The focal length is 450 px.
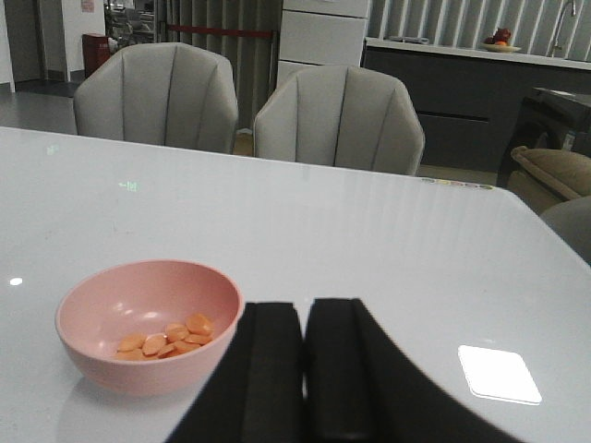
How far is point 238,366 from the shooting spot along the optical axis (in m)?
0.09

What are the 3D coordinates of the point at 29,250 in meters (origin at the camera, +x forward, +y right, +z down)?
(0.512, -0.294, 0.044)

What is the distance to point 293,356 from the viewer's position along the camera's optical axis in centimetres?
9.3

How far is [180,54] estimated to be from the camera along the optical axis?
1.38 meters

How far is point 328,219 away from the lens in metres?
0.67

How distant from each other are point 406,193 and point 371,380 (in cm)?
75.4

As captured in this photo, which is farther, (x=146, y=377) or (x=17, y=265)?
(x=17, y=265)

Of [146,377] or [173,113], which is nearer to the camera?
[146,377]

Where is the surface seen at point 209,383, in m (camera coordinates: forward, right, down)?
(0.083, -0.015, 0.031)

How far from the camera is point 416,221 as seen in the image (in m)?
0.70

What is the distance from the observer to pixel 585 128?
5.207 feet

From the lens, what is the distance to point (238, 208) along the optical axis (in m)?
0.68

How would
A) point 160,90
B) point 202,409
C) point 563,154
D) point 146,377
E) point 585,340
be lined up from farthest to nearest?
point 563,154 > point 160,90 > point 585,340 > point 146,377 > point 202,409

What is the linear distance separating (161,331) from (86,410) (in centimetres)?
9.1

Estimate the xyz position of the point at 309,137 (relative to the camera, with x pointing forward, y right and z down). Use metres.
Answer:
(1.329, 0.050, -0.216)

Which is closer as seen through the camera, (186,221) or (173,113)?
(186,221)

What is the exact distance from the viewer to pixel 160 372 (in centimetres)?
30.4

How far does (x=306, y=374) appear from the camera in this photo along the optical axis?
9.6 centimetres

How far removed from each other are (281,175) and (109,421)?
1.878 feet

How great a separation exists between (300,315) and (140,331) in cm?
14.9

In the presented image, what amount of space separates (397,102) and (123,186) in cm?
82.1

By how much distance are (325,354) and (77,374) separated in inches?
12.69

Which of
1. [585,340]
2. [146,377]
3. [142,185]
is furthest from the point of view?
[142,185]
